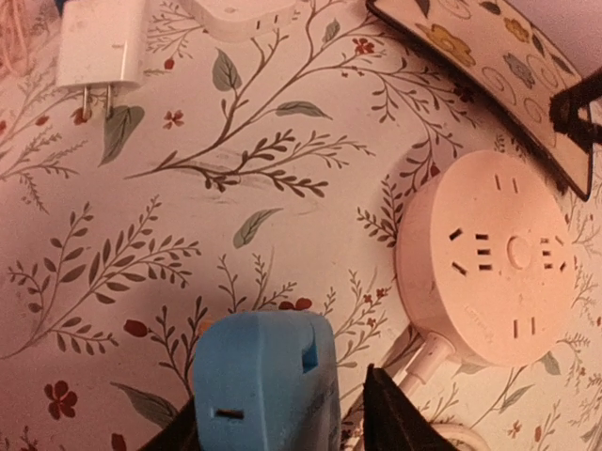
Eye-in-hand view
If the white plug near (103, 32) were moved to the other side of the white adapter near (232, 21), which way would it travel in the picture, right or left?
right
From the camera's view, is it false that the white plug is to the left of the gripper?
no
